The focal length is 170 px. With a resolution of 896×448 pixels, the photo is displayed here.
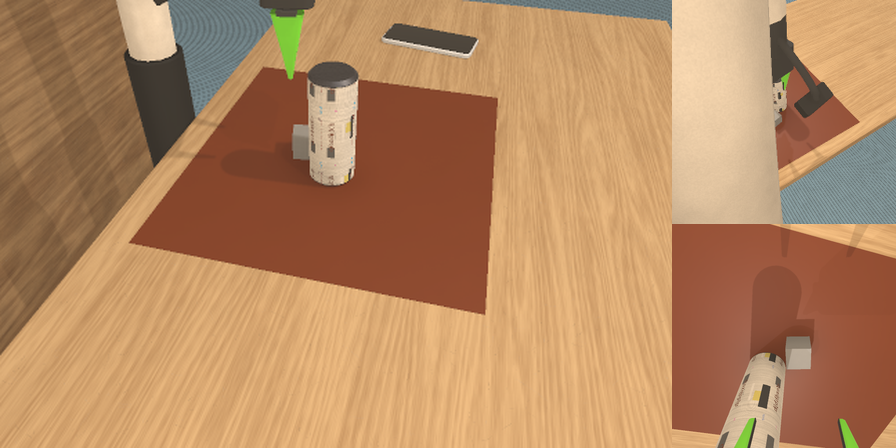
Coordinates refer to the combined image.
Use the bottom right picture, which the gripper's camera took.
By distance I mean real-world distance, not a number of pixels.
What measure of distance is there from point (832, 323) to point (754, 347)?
0.366 ft

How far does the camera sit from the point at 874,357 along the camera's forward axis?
23.3 cm

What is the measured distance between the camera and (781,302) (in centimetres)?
20.3

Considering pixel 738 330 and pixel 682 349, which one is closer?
pixel 738 330

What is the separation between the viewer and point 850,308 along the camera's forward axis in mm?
201

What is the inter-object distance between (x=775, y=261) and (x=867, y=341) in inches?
6.14

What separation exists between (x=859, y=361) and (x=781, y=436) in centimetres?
21.9

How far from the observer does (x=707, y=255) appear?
0.18 m

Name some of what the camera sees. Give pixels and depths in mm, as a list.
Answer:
- block [798, 353]: 200 mm
- can [757, 403]: 159 mm

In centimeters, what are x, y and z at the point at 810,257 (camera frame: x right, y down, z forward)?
(2.9, -8.4, 17.7)

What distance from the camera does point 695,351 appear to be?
246 mm

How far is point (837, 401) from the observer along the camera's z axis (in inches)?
10.95

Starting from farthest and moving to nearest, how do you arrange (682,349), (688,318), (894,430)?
(894,430) > (682,349) > (688,318)

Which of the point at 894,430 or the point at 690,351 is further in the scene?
the point at 894,430

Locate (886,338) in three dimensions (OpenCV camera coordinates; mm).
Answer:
(139, 3, 216)

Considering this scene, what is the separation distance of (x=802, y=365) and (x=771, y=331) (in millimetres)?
60

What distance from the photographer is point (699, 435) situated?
0.34 metres

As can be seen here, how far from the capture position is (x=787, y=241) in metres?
0.17
